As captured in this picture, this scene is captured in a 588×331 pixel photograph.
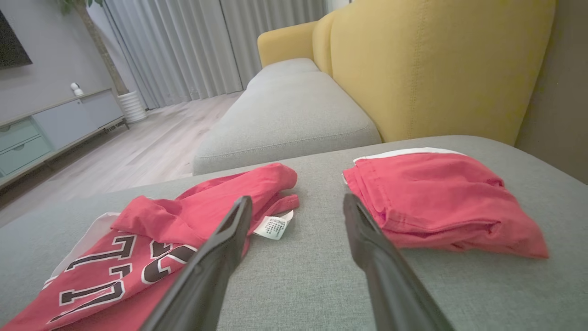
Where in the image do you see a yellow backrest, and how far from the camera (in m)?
(436,64), 0.454 m

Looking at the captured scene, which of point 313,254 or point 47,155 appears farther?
point 47,155

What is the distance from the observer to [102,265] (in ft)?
0.730

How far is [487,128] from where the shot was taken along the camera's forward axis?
523 millimetres

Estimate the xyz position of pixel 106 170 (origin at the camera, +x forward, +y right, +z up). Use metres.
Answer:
(1.679, -1.420, 0.101)

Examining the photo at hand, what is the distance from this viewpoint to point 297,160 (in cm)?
43.8

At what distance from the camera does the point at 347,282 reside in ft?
0.657

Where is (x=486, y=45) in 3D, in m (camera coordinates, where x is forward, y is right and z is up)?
(0.427, 0.380, 0.273)

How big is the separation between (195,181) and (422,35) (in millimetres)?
531

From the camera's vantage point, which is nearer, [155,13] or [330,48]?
[330,48]

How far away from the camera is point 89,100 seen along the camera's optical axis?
7.331 feet

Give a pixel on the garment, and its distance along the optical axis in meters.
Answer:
(183, 220), 0.262 meters

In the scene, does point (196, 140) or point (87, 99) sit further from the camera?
point (87, 99)

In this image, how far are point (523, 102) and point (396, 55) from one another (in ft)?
1.019

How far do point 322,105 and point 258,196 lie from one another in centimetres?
58.4

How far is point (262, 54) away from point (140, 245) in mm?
2846

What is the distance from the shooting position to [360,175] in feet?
0.860

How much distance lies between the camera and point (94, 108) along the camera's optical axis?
7.539ft

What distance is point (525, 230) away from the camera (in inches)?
6.56
